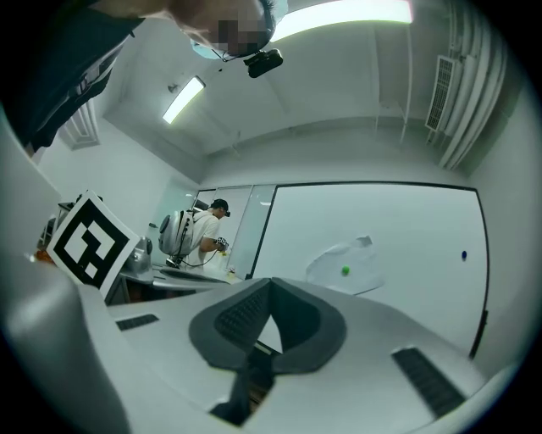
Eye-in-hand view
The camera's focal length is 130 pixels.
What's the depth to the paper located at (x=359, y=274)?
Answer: Approximately 42 centimeters.
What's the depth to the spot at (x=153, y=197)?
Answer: Approximately 243 centimeters.
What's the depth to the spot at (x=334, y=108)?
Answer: Approximately 147 centimeters.
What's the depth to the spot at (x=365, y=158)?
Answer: Approximately 150 centimeters.
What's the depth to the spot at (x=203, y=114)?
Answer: Approximately 203 centimeters.
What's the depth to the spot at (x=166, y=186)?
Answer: Approximately 265 centimeters.
